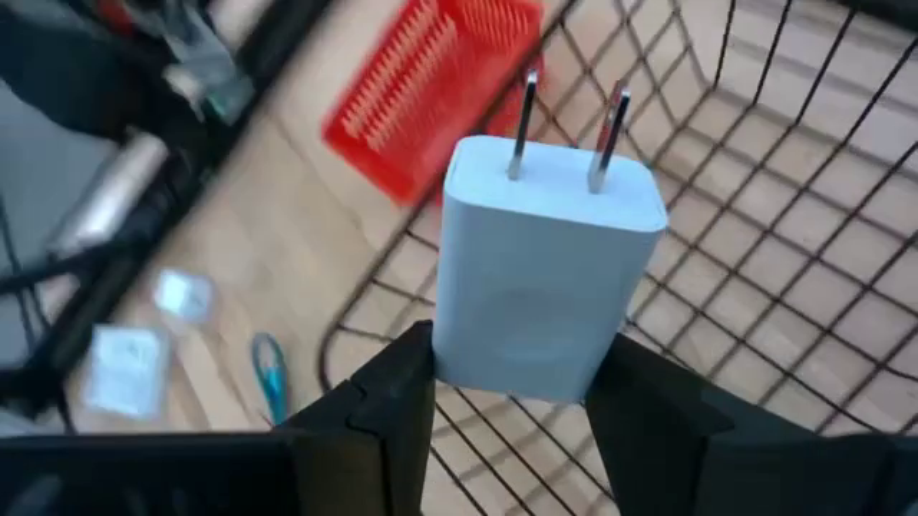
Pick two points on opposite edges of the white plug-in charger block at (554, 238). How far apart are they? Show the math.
True span: about 3.1 cm
Edge pixels: (441, 220), (651, 254)
Span in pixels = sqrt((651 - 441)^2 + (254 - 220)^2) = 213 px
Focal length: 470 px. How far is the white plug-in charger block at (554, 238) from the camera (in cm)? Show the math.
Distance = focal length * true span / span in pixels = 470 * 3.1 / 213 = 6.8 cm
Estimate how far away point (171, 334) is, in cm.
47.7
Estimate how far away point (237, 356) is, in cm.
42.6
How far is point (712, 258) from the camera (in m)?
0.26
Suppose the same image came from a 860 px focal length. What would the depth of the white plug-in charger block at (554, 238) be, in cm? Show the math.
Distance = focal length * true span / span in pixels = 860 * 3.1 / 213 = 12.5 cm
